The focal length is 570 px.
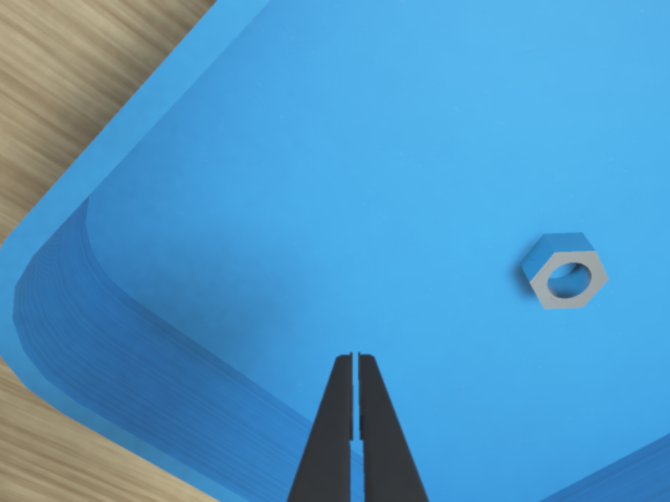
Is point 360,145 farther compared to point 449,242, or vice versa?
point 449,242

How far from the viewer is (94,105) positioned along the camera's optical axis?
0.19 m

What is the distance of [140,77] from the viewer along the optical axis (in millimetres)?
187

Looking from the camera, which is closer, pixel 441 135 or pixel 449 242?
pixel 441 135

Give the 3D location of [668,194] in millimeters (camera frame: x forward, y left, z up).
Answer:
(205, -122, 21)

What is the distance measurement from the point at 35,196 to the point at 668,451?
0.30m

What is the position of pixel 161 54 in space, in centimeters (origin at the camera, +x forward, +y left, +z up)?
(18.3, 5.5, 6.2)

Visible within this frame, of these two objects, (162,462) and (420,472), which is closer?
(162,462)

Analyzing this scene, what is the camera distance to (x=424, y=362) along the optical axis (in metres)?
0.25

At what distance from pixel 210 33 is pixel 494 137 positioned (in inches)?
4.23

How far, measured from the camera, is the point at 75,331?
7.77 inches

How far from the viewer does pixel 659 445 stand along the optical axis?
0.898ft

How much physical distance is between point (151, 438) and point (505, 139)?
0.516 feet

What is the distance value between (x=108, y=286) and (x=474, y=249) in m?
0.14

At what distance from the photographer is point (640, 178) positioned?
20.2 cm

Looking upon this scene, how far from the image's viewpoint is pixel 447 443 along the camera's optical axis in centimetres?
27.7

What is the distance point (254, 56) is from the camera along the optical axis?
181mm
